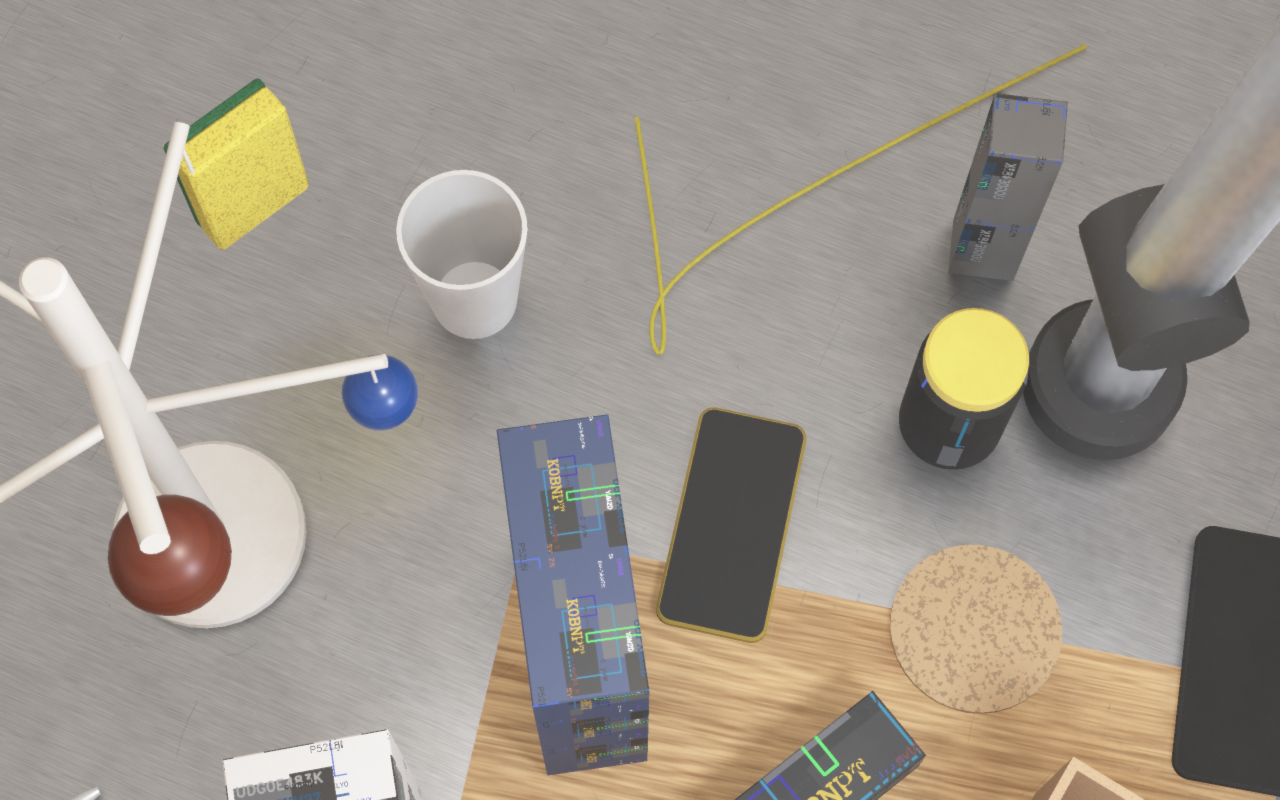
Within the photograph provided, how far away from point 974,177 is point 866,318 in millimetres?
131

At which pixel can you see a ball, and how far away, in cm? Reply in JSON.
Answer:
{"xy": [381, 396], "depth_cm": 112.8}

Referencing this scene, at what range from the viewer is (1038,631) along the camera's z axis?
1.33 m

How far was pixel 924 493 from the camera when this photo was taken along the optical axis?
1.36m

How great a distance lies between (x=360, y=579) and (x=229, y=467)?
10.7cm

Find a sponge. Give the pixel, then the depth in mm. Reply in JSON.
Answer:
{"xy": [241, 164], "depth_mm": 1185}

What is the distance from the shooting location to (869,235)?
1.42 metres

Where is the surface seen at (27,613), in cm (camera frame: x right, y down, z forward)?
(-37.4, 13.0, 133.8)

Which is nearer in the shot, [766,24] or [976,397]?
[976,397]

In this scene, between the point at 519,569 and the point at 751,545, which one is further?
the point at 751,545

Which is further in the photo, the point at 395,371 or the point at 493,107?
the point at 493,107

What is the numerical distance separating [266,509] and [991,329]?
0.45 m

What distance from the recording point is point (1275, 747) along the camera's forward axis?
1302 millimetres

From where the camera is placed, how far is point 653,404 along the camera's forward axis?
1384 millimetres

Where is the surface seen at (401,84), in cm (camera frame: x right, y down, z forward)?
(-15.9, -21.0, 146.0)

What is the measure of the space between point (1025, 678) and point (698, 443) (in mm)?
245

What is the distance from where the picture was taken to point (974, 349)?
126.8 centimetres

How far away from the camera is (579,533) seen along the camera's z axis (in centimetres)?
114.6

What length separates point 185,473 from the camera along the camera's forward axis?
122.5cm
